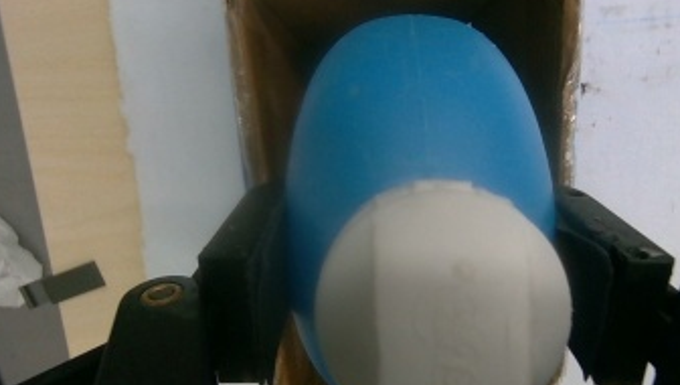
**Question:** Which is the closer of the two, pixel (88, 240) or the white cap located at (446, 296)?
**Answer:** The white cap located at (446, 296)

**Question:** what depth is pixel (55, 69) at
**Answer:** 318 mm

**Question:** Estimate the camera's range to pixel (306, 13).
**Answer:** 164 mm

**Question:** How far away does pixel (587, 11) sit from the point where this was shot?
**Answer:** 269 mm

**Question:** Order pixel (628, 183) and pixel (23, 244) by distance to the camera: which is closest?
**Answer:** Pixel (628, 183)

